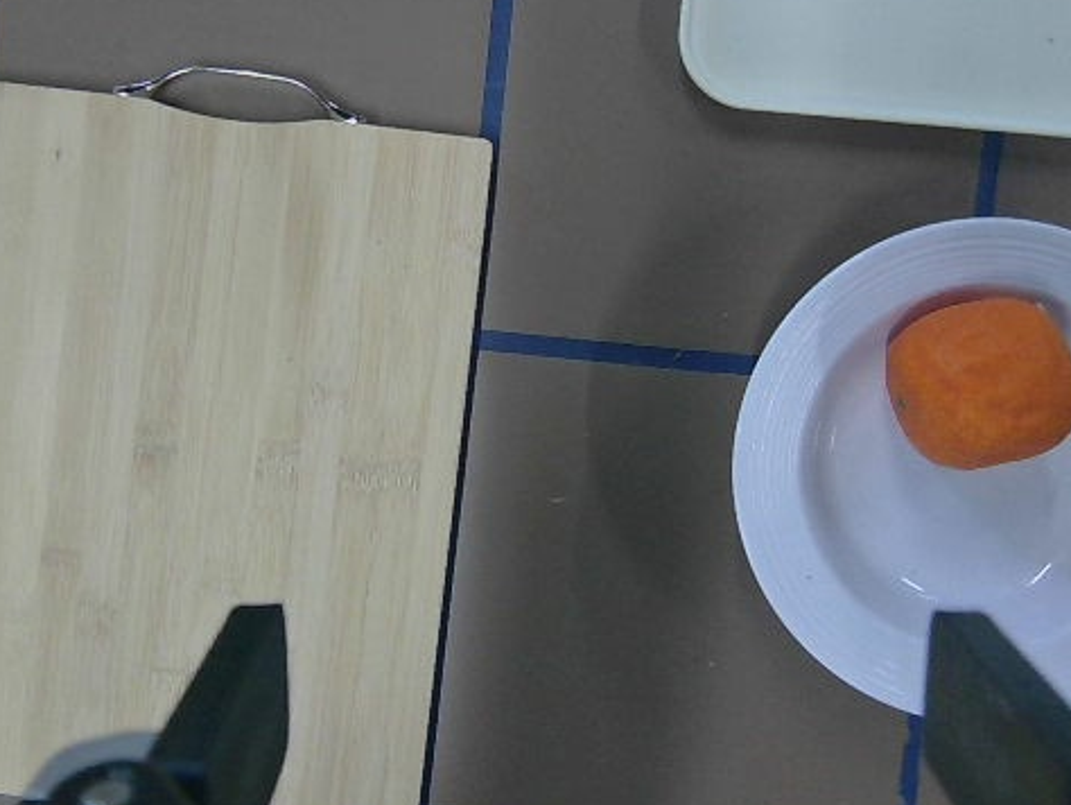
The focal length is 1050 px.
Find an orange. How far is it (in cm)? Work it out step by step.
Pixel: (981, 381)
Edge pixels: (963, 302), (1003, 462)
Apparent size = sqrt((1003 - 963)^2 + (462 - 302)^2) = 165 px
Physical size ≈ 7.4 cm
Depth = focal length * physical size / apparent size = 1050 * 7.4 / 165 = 47.1 cm
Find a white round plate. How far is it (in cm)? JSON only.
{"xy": [866, 539], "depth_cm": 51.3}
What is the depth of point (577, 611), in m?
0.52
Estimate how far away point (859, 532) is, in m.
0.51
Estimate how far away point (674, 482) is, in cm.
51.7
